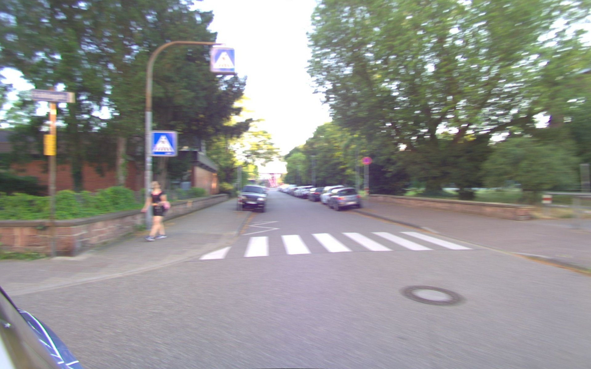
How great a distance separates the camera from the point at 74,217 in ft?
23.1

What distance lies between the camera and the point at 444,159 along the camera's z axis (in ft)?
59.3

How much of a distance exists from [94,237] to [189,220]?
6.04m

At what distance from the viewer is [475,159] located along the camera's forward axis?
54.4 ft

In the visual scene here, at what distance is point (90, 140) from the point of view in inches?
526

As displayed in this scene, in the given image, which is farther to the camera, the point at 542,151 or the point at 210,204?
the point at 210,204

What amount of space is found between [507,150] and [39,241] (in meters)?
15.4

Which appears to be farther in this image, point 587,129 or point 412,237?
point 587,129

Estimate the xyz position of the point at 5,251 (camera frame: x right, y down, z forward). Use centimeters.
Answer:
(-578, 135, 622)

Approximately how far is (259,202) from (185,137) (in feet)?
19.4

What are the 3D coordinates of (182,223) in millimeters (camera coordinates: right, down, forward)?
(-4352, 1562, 12346)

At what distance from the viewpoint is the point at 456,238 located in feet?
29.8

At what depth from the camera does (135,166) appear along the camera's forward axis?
16016 millimetres

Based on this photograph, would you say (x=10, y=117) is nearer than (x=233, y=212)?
No

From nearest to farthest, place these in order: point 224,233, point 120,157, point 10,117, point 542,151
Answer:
point 224,233, point 542,151, point 120,157, point 10,117

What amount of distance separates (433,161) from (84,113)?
1739cm

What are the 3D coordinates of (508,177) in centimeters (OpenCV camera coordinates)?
(888, -23, 1254)

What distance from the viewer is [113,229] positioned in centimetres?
822

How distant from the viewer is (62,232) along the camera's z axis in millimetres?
6321

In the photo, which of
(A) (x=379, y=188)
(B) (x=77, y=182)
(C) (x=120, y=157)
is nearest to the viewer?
(C) (x=120, y=157)

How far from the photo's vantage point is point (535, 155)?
1200cm

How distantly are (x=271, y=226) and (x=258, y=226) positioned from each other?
553 mm

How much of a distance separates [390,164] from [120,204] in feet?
79.8
